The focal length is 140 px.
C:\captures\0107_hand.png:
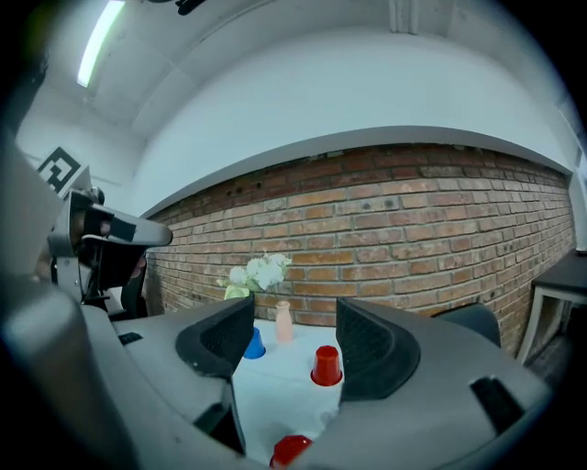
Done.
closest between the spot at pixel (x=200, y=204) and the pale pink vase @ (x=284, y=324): the pale pink vase @ (x=284, y=324)
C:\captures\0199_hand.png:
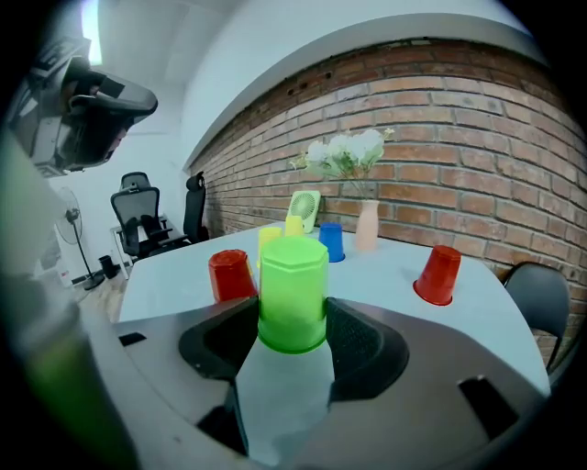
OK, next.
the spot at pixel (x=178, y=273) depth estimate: 24.4 cm
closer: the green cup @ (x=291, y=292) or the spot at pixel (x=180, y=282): the green cup @ (x=291, y=292)
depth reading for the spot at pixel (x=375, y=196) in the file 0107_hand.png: 45.4 cm
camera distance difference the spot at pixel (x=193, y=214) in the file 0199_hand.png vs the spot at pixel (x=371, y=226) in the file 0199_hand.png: 84.1 cm
